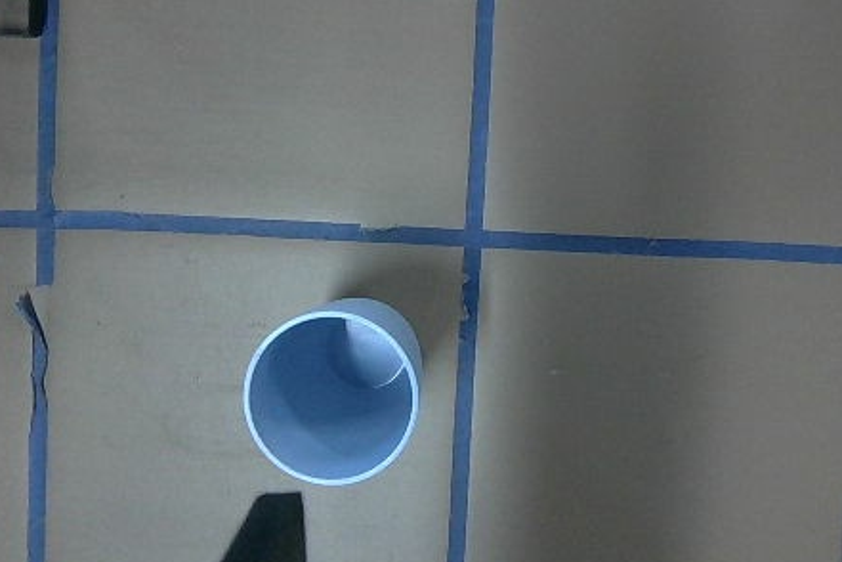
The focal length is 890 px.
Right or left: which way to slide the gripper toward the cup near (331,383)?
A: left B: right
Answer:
A
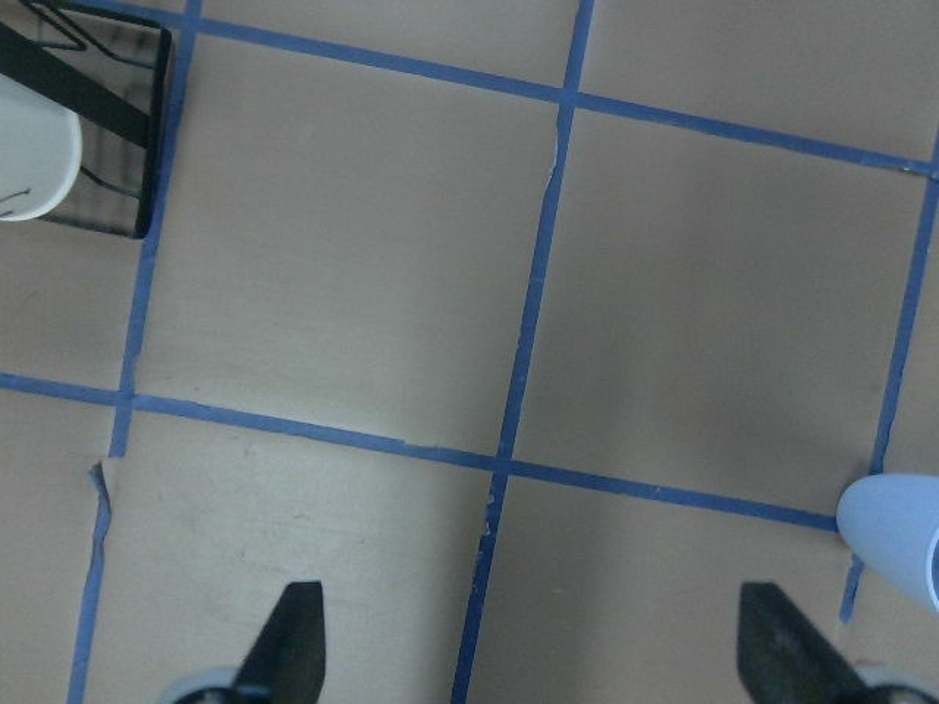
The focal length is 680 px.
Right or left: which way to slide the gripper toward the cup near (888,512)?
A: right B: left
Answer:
A
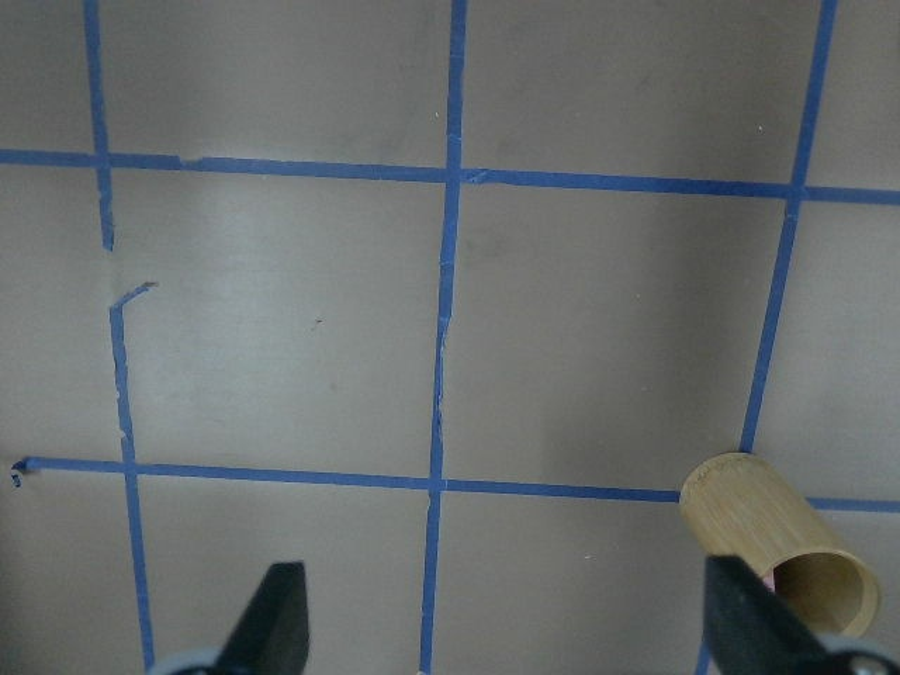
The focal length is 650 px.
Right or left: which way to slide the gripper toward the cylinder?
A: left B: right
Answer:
B
